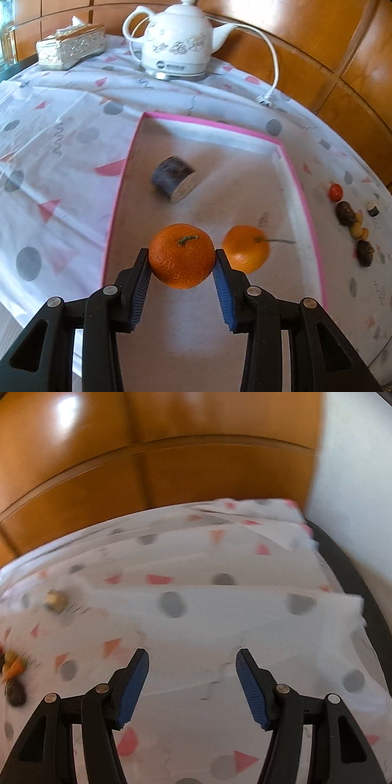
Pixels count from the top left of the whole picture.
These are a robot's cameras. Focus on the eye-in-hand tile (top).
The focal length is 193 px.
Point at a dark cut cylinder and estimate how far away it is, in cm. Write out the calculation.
Location: (174, 179)
Edge pixels: (161, 192), (189, 164)
Apparent span = sqrt((189 - 161)^2 + (192 - 164)^2) = 40 px
Real span: about 3.4 cm
Distance from the camera = focal length * real span / apparent span = 193 * 3.4 / 40 = 16.4 cm
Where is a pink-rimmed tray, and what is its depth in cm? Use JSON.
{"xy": [299, 193], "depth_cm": 19.1}
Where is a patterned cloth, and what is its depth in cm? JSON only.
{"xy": [26, 135], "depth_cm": 19.7}
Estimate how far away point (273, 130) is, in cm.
29.0
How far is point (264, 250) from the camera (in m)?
0.137
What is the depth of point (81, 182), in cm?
17.7
